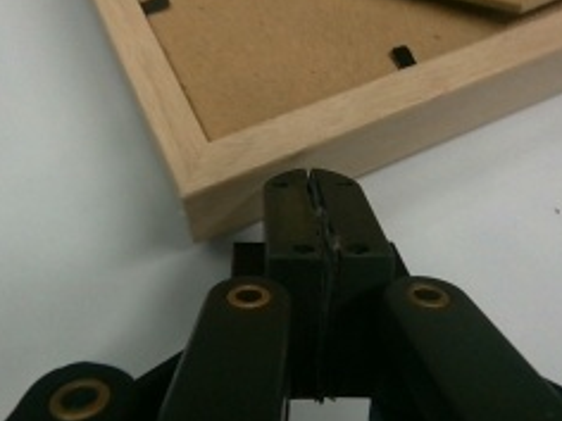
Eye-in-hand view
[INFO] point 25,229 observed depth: 12 centimeters
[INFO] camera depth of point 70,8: 15 centimeters
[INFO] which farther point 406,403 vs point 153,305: Point 153,305
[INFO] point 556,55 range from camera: 12 centimeters
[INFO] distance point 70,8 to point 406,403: 14 centimeters
